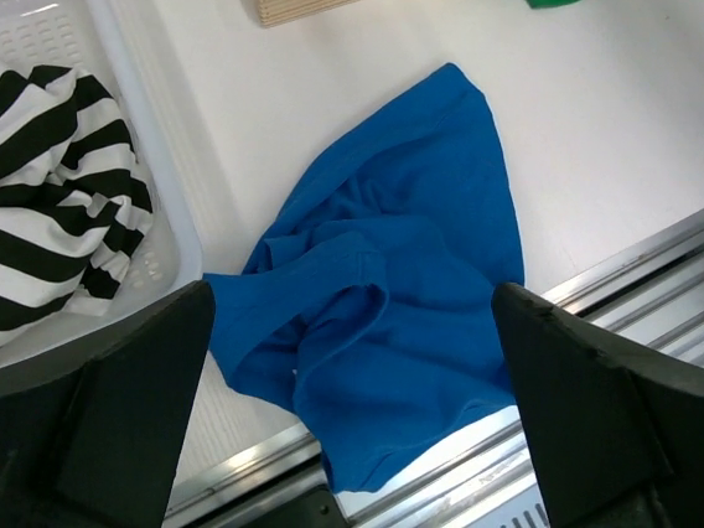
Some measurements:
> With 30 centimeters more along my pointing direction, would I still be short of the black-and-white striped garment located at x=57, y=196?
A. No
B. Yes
A
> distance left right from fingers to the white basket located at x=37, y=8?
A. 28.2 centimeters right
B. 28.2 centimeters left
B
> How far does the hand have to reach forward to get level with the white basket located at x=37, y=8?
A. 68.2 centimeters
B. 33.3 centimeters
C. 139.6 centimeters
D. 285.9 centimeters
B
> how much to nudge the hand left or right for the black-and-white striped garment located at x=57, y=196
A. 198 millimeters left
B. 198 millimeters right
A
